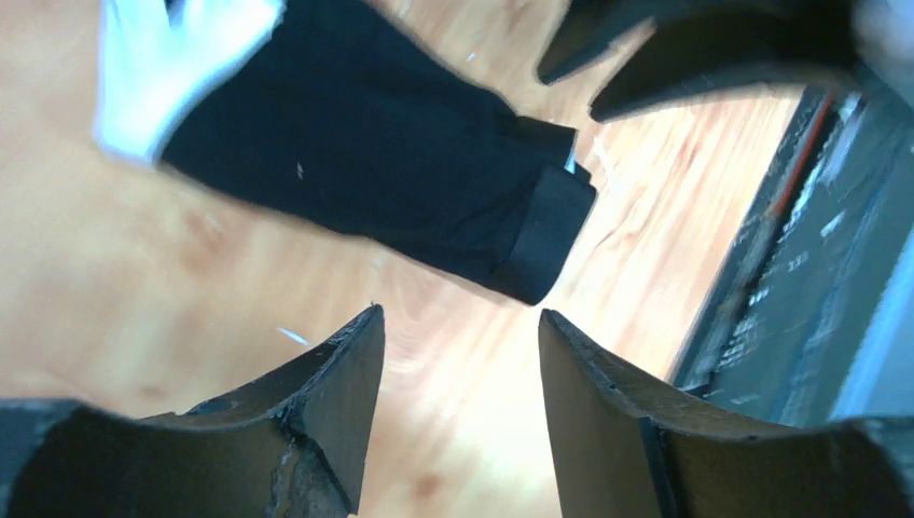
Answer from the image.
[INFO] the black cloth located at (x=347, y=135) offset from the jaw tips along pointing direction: 87 mm
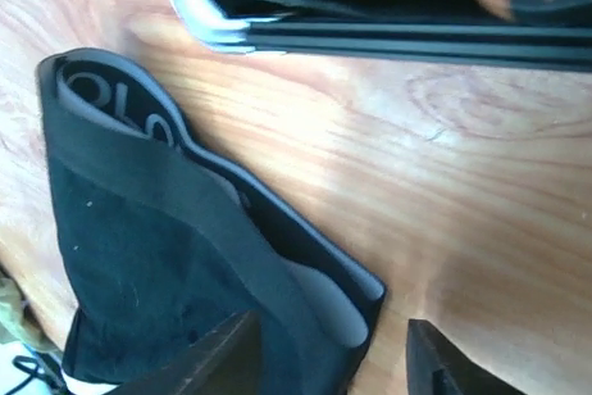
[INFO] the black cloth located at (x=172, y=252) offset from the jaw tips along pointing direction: 56 mm
